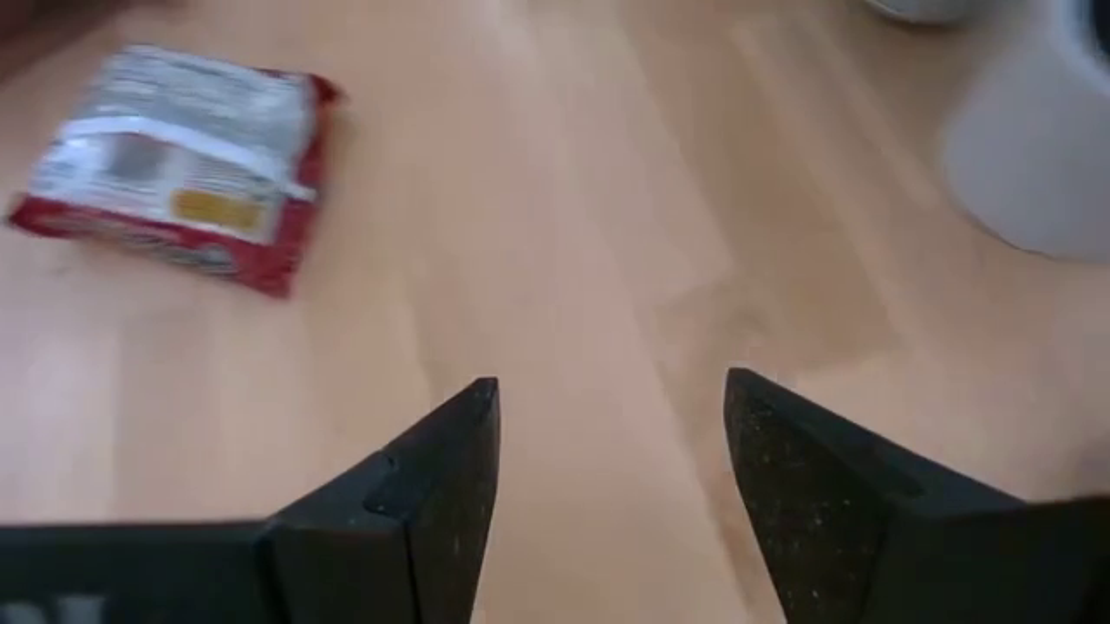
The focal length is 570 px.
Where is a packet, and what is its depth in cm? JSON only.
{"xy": [174, 165], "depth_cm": 25.2}
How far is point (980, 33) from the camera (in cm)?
26.2
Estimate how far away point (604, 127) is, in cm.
27.1
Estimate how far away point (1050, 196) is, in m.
0.21
